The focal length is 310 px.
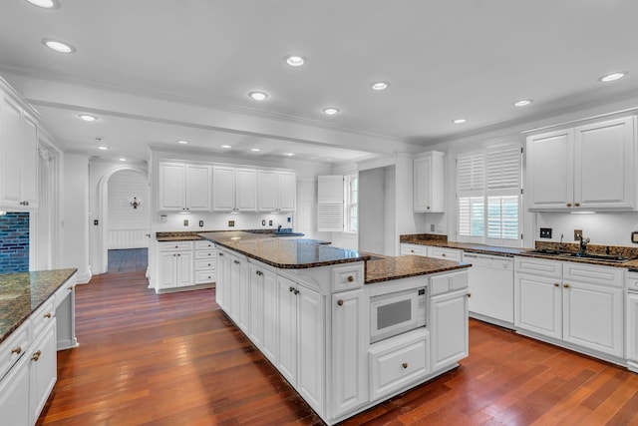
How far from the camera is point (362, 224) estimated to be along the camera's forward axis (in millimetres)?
6641

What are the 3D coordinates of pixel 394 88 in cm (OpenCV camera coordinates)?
(72, -119, 294)

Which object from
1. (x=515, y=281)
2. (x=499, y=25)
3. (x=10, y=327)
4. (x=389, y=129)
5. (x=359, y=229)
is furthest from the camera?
(x=359, y=229)

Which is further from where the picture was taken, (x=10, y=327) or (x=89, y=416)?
(x=89, y=416)

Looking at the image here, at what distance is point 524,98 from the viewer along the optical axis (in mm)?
3160

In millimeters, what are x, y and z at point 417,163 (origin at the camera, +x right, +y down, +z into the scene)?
(1605, -815, 5012)

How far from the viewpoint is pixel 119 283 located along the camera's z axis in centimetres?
583

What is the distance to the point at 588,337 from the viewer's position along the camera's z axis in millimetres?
2885

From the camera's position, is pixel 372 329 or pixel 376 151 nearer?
pixel 372 329

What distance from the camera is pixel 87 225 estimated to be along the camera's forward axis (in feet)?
19.3

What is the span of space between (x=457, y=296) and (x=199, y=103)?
306 centimetres

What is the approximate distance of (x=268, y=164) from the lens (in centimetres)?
658

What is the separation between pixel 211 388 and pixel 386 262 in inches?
67.9

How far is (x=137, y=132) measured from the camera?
14.1 ft

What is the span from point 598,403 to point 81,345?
14.9 ft

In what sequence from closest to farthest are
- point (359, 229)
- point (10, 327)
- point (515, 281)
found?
1. point (10, 327)
2. point (515, 281)
3. point (359, 229)

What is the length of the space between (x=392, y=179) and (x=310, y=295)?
4.87 m

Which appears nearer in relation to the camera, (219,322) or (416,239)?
(219,322)

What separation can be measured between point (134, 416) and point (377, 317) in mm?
1767

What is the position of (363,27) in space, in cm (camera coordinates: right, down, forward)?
(29, -119, 197)

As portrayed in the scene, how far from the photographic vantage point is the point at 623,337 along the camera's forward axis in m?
2.67

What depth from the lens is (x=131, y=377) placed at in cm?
255

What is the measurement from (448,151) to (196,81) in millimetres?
3781
